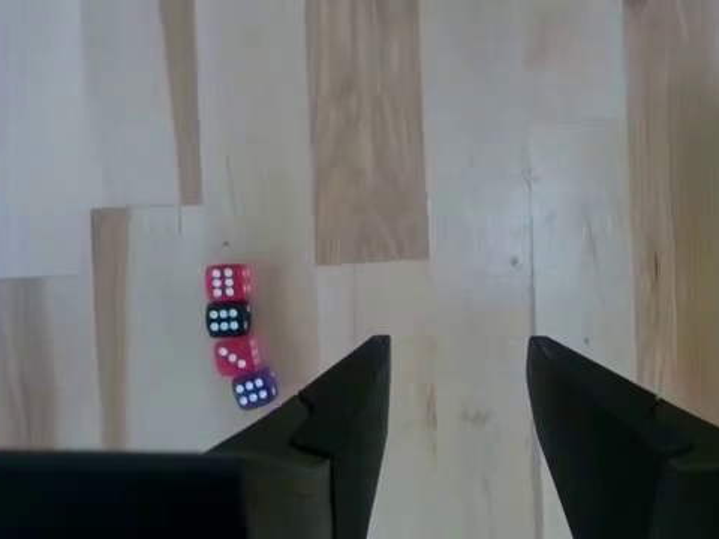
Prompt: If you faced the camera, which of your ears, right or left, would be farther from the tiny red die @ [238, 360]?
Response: left

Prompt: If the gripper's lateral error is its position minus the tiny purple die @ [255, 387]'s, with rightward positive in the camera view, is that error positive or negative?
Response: positive

